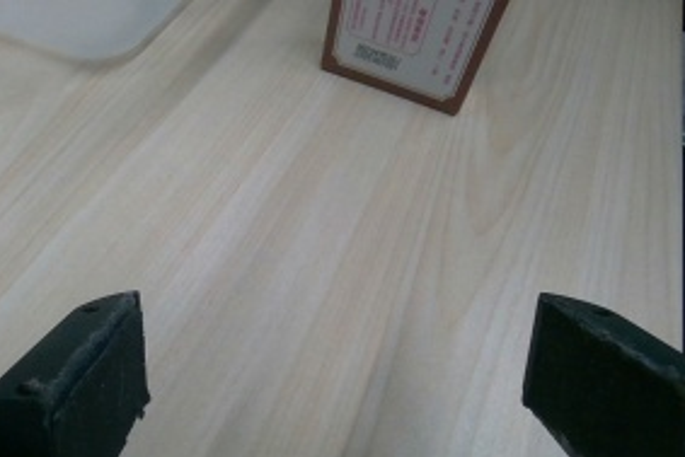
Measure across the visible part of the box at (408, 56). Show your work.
Physical size ≈ 6.1 cm
Opposite edges: (323, 56), (482, 56)
Apparent size = 482 − 323 = 159 px
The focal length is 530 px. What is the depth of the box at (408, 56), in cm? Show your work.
Depth = focal length × physical size / apparent size = 530 × 6.1 / 159 = 20.3 cm
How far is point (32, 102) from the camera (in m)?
0.19
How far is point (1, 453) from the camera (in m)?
0.06
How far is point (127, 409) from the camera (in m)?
0.08
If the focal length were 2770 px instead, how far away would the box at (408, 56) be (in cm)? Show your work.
Depth = focal length × physical size / apparent size = 2770 × 6.1 / 159 = 106.3 cm
